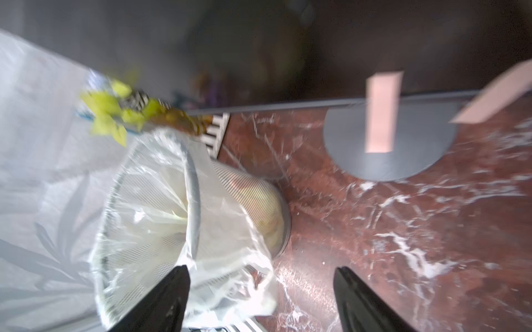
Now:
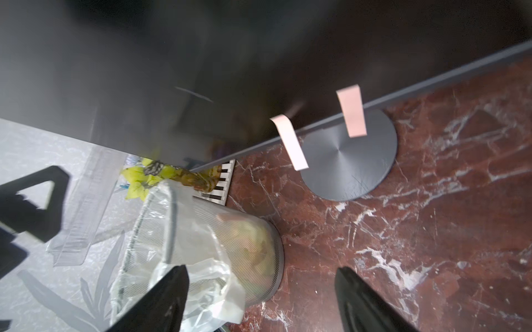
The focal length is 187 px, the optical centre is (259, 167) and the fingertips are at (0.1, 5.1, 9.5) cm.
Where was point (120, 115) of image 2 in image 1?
out of view
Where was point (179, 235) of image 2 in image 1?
[206, 219]
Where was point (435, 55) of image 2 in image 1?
out of view
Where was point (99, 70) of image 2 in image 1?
out of view
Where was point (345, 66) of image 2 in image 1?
out of view
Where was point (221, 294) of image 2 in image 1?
[257, 289]
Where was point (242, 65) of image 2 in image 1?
out of view
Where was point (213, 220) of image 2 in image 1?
[229, 188]
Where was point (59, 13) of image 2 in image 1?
out of view
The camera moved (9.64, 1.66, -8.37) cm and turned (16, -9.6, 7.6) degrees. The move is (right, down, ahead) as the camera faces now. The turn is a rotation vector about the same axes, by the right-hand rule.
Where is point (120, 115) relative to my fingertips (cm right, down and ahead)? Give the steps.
Match in image 1: out of view, so can't triangulate
Estimated depth ≈ 25.0 cm
Right of the camera ≈ -18.7 cm
Down from the camera ≈ -6.5 cm
Offset = (right, down, depth) − fingertips = (-18.7, -6.5, 25.0) − (0.1, 5.1, 9.5) = (-18.8, -11.6, 15.5) cm
Between the fingers? no
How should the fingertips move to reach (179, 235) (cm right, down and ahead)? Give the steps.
Match in image 1: (206, 219)
Lens distortion: small
With the camera's turn undone = (206, 219) rotated by (-16, 9.6, -7.6) degrees = (246, 284)
Parallax in x = 246 − 179 = 67 px
Pixels from centre = 246 − 259 = -13 px
Depth = (focal length × move right − pixels from centre × move ahead) ÷ parallax = (187 × 9.64 − (-13) × (-8.37)) ÷ 67 = (1802.68 − 108.81) ÷ 67 = 1693.87 ÷ 67 = 25.3 cm
Right of the camera ≈ -10.8 cm
Down from the camera ≈ 8.6 cm
Offset = (right, down, depth) − fingertips = (-10.8, 8.6, 25.3) − (0.1, 5.1, 9.5) = (-10.9, 3.5, 15.8) cm
Between the fingers? no
